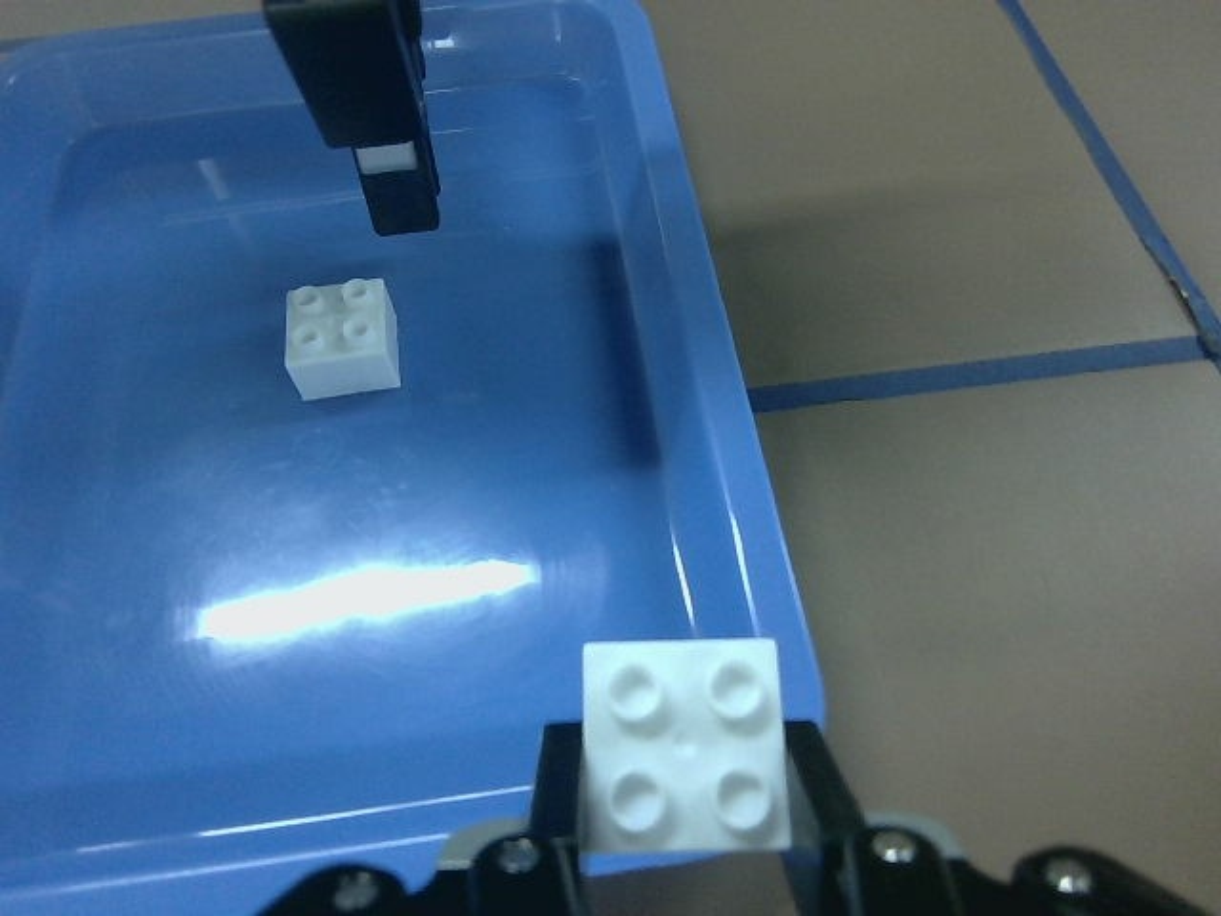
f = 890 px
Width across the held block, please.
3.1 cm.

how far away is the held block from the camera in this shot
13.7 cm.

